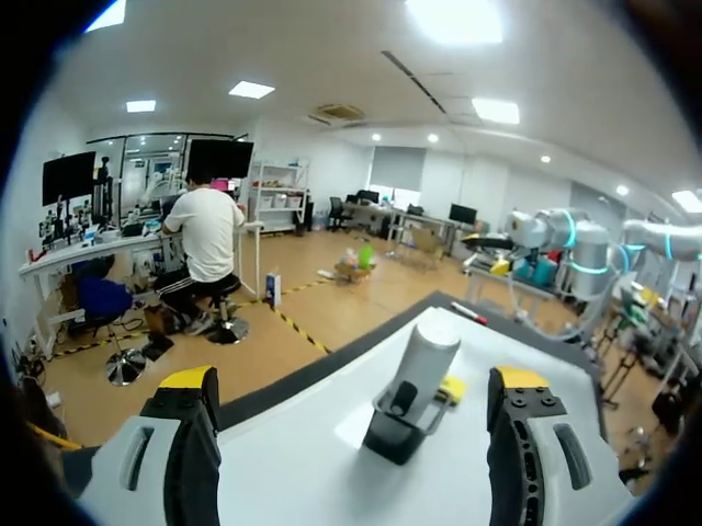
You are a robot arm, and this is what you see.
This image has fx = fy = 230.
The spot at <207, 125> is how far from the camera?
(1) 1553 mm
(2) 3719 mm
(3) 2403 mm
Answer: (2)
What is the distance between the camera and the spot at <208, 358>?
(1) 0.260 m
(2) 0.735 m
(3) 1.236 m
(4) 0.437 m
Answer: (3)
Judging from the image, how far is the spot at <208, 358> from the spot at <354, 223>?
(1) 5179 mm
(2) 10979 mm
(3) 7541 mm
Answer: (1)
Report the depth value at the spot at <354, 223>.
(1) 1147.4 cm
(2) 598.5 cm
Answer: (2)
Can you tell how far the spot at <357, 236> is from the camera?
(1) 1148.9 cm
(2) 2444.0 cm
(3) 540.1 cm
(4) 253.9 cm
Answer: (3)
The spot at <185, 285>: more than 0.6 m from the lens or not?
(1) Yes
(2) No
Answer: (1)
